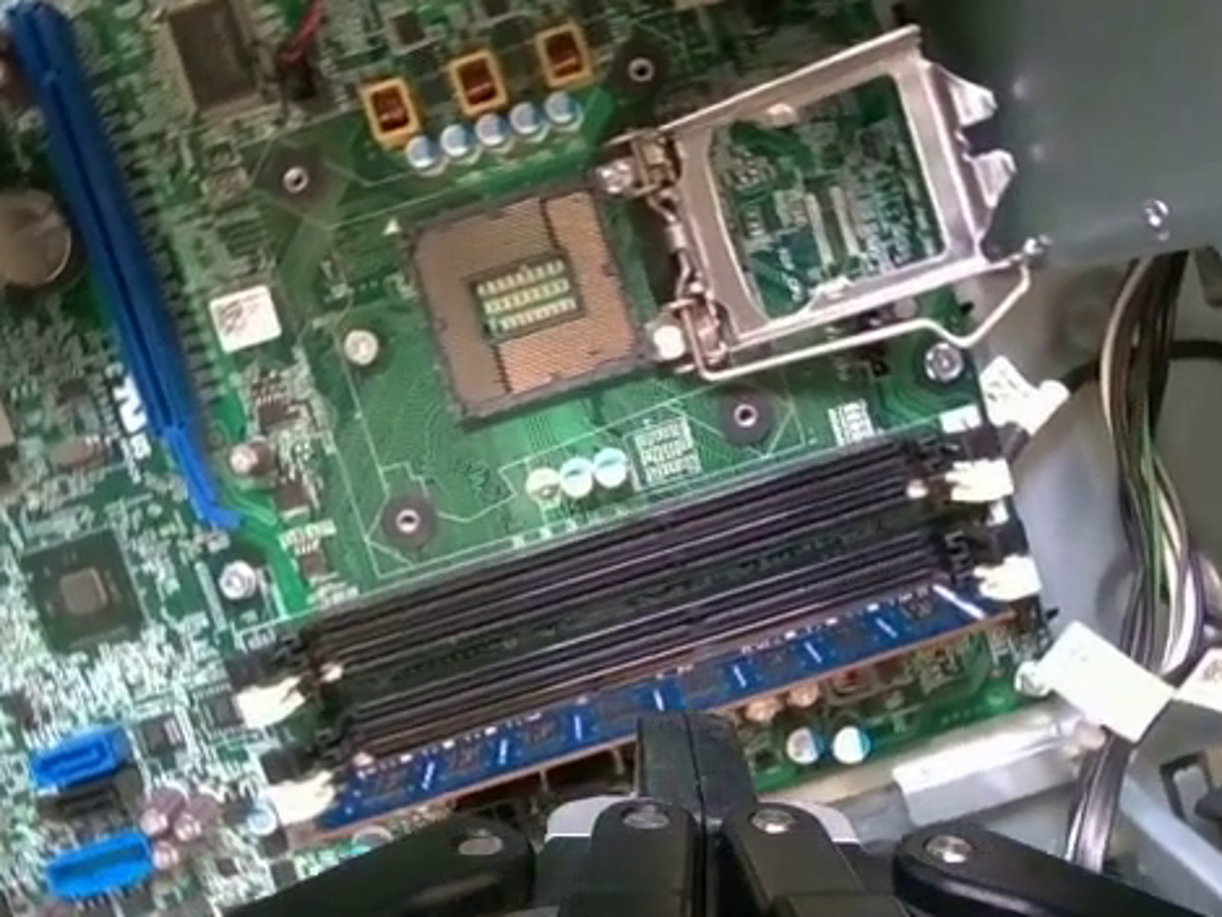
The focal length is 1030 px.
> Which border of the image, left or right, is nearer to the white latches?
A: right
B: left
A
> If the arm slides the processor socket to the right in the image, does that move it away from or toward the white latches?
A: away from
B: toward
B
